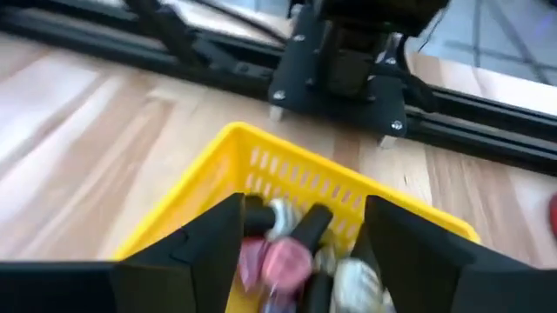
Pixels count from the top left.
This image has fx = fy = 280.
Prompt: In camera-relative terms, what left/right, up/down and forward/back movement carries the yellow basket at (250, 162) to the position of the black cap at (308, 231)? (in mm) Use signs: + is right and down and forward.
Response: 36, 39, -27

Prompt: I need the gripper to get away from the nail polish bottle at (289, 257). In the image, should it go down or up?
Response: up

